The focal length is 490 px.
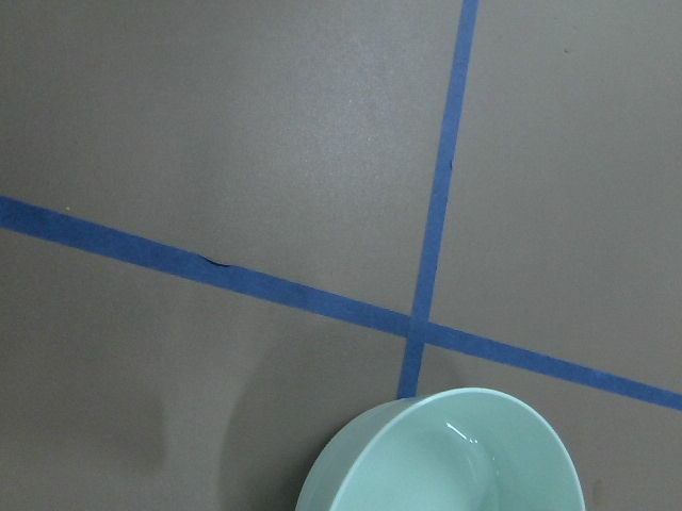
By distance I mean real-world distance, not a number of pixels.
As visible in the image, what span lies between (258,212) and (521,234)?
0.141 metres

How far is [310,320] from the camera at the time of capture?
201mm

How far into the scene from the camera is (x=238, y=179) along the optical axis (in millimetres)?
194

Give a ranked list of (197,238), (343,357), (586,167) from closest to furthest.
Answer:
(197,238), (343,357), (586,167)

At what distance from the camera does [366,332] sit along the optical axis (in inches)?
8.32

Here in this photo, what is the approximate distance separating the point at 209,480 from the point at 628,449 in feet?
0.760

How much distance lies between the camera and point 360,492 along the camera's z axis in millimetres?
198

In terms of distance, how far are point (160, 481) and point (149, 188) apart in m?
0.103

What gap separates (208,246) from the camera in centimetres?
18.6

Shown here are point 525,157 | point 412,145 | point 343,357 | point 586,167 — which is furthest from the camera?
point 586,167

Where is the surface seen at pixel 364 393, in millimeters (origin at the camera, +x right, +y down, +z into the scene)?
(10, 57, 208)

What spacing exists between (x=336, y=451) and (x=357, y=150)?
4.92 inches

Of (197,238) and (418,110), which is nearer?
(197,238)

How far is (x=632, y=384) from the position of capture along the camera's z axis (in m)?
0.283

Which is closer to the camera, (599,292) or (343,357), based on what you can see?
(343,357)

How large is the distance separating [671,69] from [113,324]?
378 mm

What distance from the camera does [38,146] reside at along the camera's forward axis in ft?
0.542

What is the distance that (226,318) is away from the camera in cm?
18.6

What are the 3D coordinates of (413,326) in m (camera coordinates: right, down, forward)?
(0.033, 0.031, 0.222)

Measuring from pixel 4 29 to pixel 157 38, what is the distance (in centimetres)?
4.9

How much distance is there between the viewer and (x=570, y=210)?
27.6cm

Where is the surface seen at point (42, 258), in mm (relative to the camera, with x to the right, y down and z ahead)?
(-98, 0, 162)

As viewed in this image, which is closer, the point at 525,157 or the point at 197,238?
the point at 197,238
